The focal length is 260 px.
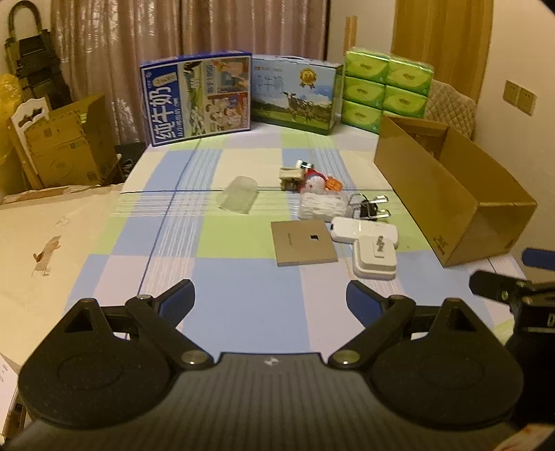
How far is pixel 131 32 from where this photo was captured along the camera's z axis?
3.755ft

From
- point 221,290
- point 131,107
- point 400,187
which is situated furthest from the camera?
point 131,107

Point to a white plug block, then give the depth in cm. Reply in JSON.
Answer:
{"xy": [376, 257], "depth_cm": 33.9}

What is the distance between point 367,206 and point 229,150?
1.193ft

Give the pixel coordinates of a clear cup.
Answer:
(239, 198)

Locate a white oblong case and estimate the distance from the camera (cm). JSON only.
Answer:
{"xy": [362, 231], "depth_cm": 39.2}

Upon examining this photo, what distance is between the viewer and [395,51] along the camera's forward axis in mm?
691

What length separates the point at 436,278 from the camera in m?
0.340

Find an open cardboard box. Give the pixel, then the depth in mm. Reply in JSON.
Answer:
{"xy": [446, 194], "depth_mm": 337}

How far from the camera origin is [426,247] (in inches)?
15.40

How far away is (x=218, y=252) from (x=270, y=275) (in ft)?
0.287

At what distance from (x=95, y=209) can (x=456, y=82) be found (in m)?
1.564

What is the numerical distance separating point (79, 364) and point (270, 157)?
584 mm

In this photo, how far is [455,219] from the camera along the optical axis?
321 mm

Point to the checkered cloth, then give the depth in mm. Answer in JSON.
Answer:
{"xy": [243, 305], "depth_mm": 313}

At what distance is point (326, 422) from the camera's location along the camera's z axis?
39 millimetres

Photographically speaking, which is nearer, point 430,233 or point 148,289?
point 148,289

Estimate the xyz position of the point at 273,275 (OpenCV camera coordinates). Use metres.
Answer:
(0.004, 0.076, 0.351)

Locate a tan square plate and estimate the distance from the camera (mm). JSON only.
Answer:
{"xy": [303, 242], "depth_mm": 387}

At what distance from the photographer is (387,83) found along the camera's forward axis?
24.55 inches

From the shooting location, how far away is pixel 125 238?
1.285ft

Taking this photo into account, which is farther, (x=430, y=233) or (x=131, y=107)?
(x=131, y=107)

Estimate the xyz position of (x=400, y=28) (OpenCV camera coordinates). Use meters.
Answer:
(0.446, -0.663, 0.629)
